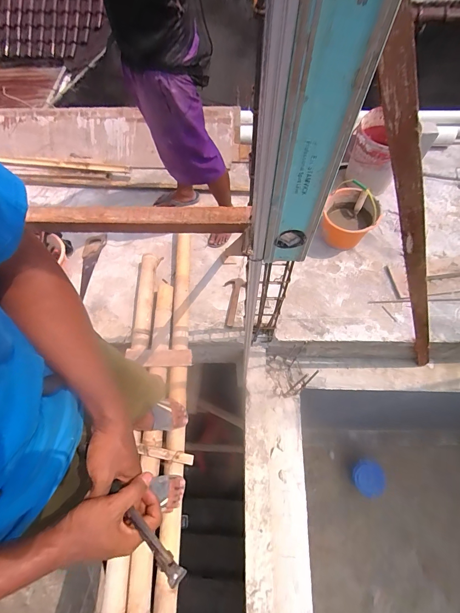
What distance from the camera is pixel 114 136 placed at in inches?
79.48

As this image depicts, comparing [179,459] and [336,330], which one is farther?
[336,330]

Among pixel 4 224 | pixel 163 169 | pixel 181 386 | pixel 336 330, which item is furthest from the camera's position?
pixel 163 169

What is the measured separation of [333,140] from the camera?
0.258m

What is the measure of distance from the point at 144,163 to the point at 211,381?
5.299ft

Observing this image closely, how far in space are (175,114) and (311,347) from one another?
4.026 feet

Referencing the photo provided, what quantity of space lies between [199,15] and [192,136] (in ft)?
1.245

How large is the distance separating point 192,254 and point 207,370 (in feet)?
3.197

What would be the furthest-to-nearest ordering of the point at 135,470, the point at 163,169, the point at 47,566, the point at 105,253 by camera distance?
the point at 163,169 > the point at 105,253 > the point at 135,470 > the point at 47,566

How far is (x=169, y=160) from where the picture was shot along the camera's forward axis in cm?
137.6

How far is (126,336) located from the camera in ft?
4.977

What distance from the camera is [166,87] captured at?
3.469ft

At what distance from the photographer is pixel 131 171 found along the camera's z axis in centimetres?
204.1

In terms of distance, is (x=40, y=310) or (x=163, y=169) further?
(x=163, y=169)

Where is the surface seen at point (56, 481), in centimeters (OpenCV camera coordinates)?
(-25.4, 25.5, 45.9)

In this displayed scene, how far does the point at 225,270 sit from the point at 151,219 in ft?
4.052

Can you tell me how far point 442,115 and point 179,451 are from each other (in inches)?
102.93

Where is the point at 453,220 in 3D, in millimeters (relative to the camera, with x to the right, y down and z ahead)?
(1356, -525, 1842)

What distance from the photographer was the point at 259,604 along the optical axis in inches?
47.55

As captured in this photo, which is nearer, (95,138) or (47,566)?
(47,566)

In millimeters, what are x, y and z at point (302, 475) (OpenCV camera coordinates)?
(375, 877, 1613)

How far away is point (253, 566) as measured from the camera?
126.8 cm

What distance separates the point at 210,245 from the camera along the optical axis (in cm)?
176.0
